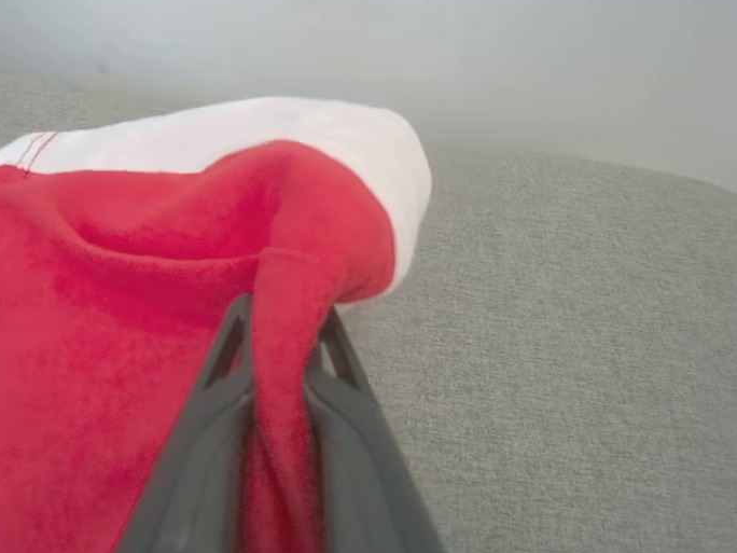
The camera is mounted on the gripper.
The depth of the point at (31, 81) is 18 centimetres.
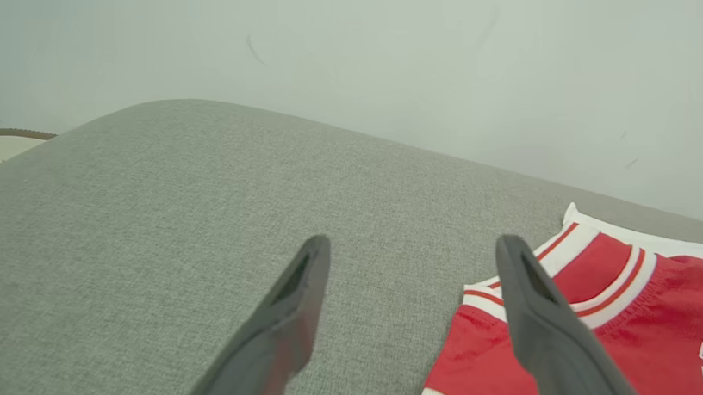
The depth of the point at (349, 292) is 23 centimetres.
